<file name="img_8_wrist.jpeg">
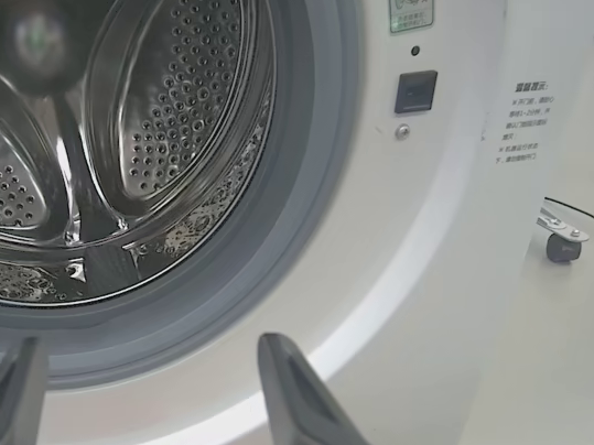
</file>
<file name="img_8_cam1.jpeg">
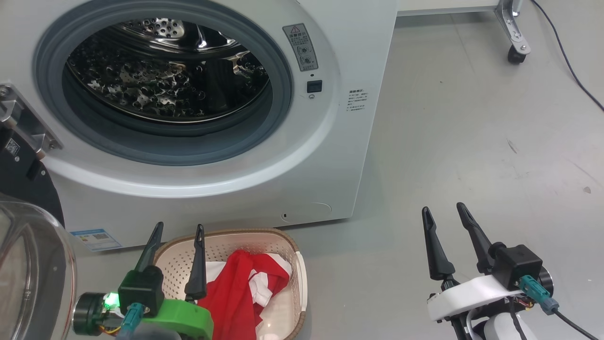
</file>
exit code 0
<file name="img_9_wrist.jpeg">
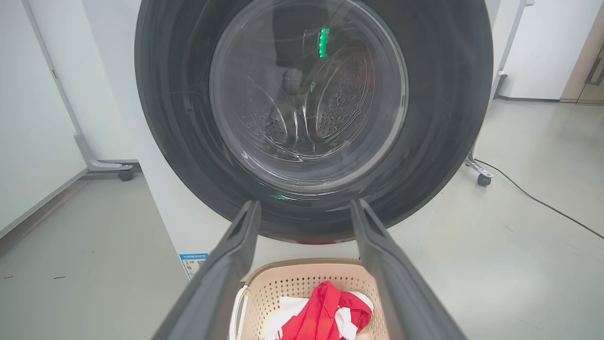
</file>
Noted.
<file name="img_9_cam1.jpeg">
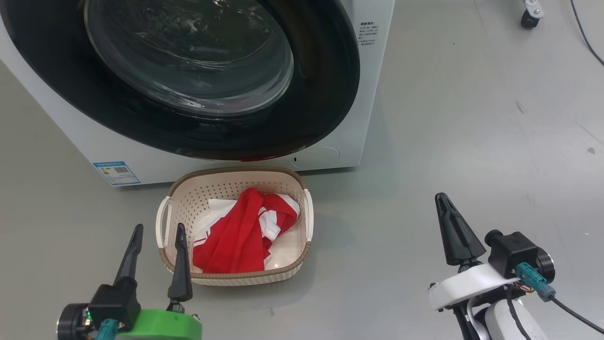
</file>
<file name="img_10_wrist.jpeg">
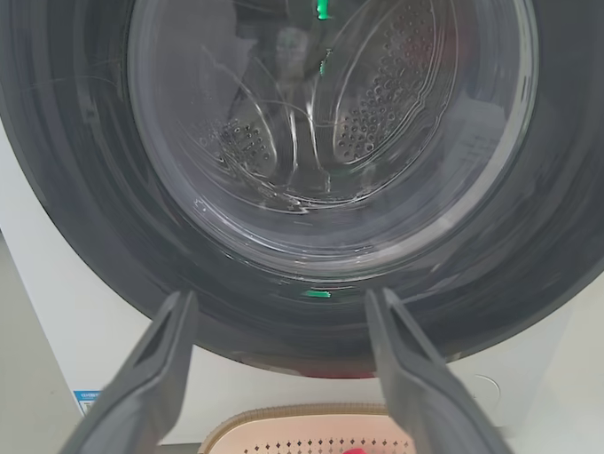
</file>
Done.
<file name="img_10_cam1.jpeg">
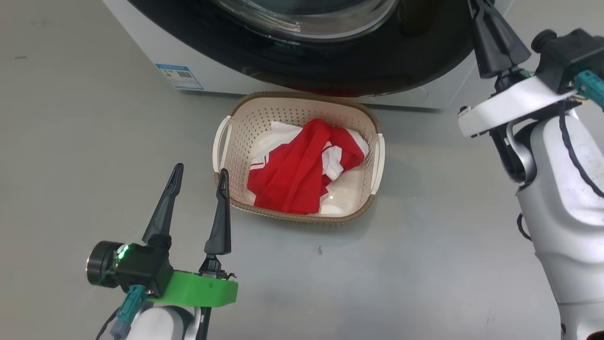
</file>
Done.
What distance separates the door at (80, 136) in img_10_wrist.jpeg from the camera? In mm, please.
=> Approx. 319 mm.
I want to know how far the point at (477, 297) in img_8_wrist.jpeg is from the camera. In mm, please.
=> Approx. 377 mm.
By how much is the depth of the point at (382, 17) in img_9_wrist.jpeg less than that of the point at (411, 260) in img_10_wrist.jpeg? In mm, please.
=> 85 mm.
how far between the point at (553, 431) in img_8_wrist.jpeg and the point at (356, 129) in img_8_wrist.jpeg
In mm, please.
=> Approx. 761 mm.
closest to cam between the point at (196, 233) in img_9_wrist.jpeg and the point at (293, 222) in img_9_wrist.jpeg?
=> The point at (293, 222) in img_9_wrist.jpeg.
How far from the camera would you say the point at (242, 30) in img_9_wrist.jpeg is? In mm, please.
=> Approx. 313 mm.
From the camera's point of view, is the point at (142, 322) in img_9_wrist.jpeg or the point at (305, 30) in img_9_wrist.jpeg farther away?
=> The point at (142, 322) in img_9_wrist.jpeg.
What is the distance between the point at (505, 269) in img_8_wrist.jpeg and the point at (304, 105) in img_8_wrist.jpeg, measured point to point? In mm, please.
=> Approx. 168 mm.
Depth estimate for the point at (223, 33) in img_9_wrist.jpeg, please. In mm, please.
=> Approx. 311 mm.
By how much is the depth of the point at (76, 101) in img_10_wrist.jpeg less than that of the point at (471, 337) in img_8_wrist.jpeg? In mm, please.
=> 87 mm.
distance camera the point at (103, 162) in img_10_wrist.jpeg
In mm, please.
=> Approx. 334 mm.
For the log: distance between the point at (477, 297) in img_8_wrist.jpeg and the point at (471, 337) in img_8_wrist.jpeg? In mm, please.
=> Approx. 35 mm.
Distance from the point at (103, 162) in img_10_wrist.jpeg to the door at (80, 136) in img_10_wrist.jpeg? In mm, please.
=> Approx. 26 mm.
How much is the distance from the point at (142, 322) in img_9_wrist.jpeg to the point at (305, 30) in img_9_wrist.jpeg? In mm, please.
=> Approx. 604 mm.
